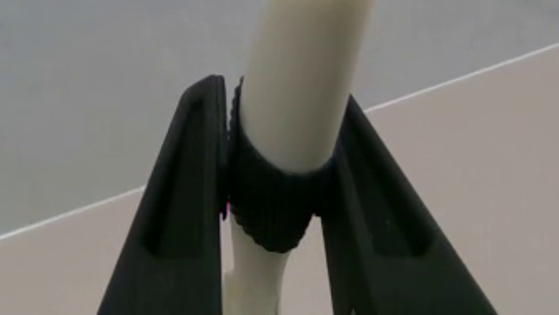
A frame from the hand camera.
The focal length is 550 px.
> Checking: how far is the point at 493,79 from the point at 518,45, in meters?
0.15 meters.
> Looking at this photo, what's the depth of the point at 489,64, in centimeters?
96 centimeters.
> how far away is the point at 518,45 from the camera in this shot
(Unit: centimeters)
98 centimeters.
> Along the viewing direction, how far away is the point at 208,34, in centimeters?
66 centimeters.
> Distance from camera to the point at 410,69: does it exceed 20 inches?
Yes.
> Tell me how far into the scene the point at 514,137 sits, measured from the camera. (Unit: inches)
31 inches.
